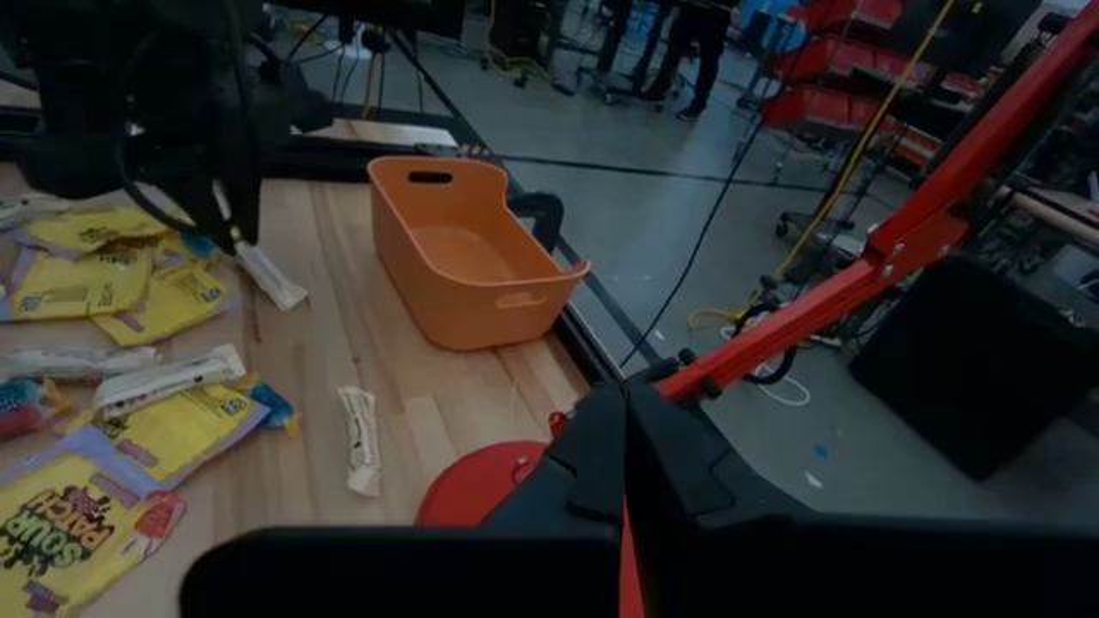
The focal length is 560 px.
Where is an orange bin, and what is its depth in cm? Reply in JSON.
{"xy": [437, 199], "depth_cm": 56.8}
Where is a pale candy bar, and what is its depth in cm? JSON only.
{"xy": [364, 471], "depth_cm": 34.0}
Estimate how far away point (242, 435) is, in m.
0.328
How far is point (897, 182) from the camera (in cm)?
391.7
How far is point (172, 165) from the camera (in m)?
0.345
